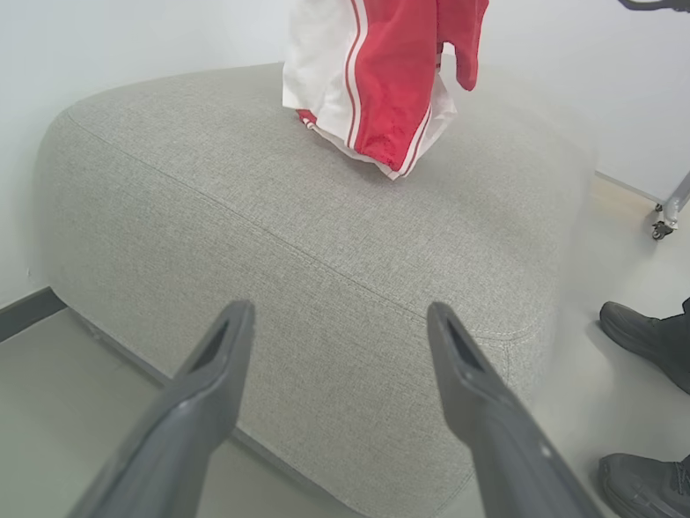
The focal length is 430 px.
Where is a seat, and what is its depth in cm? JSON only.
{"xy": [316, 255], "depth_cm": 34.6}
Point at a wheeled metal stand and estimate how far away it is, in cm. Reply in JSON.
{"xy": [687, 183], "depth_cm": 148.0}
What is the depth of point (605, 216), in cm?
147.9
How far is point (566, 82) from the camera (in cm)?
145.7
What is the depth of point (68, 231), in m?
0.438
